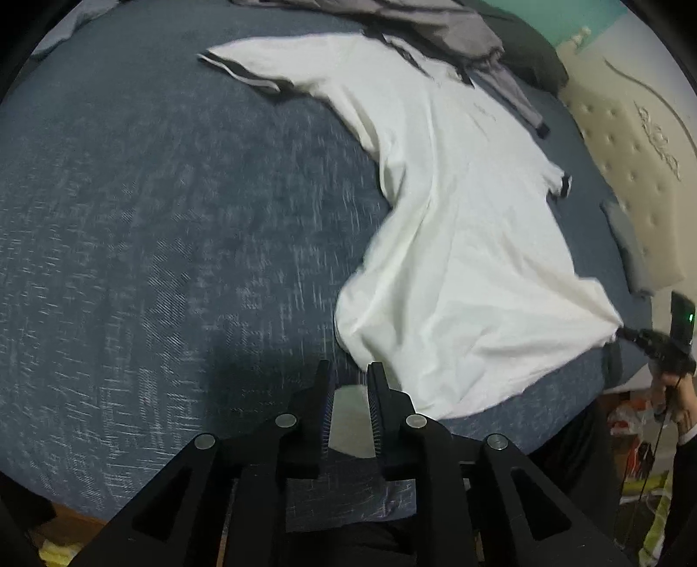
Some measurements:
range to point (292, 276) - 17.8 cm.
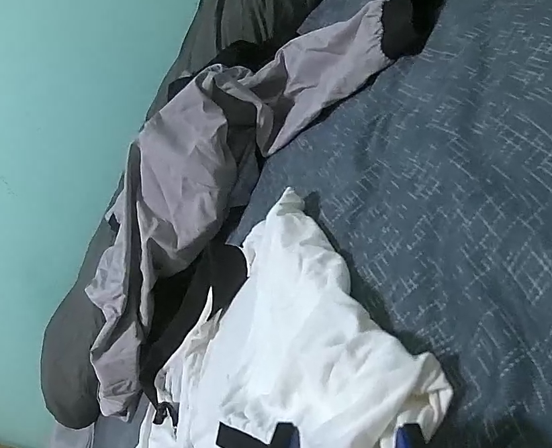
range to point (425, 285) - 17.8 cm.
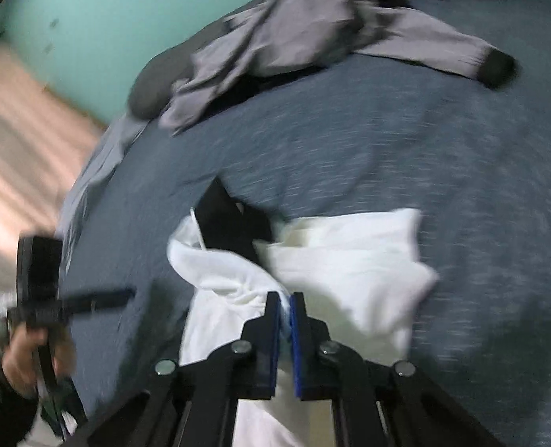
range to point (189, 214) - 35.7 cm.
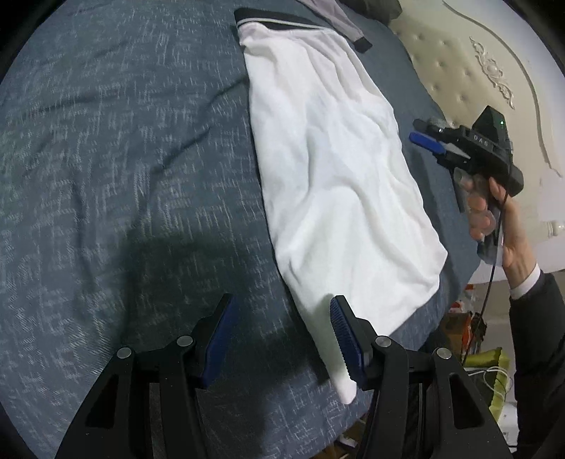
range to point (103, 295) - 8.8 cm.
